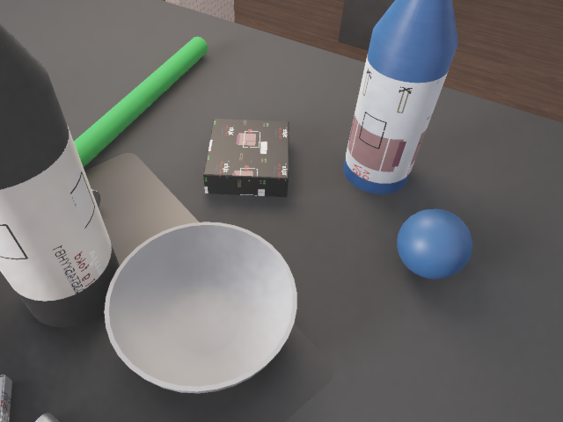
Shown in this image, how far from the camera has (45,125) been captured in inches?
9.01

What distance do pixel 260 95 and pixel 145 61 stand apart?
171 millimetres

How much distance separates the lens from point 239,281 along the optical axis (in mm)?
365

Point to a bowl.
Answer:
[201,307]

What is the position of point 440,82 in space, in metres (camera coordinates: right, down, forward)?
(0.125, -0.102, 0.367)

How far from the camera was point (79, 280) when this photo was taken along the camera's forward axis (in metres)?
0.307

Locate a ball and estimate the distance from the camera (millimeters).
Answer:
[435, 243], 350 millimeters

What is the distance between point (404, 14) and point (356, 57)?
157.0 cm

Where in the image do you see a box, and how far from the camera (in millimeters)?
(247, 158), 436 millimeters

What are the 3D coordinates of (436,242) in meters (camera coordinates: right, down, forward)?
(0.117, 0.024, 0.350)

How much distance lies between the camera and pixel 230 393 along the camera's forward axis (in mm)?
314

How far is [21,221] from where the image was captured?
0.248m

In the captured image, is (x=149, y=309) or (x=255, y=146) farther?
(x=255, y=146)

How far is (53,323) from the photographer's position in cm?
33.4

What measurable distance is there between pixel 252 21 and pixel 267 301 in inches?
73.81

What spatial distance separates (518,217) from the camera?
44.1cm

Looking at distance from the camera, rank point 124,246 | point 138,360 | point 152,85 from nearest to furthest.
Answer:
point 138,360, point 124,246, point 152,85

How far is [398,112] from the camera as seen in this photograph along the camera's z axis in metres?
0.379

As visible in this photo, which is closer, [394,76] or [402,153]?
[394,76]

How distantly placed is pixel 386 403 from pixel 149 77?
0.420m
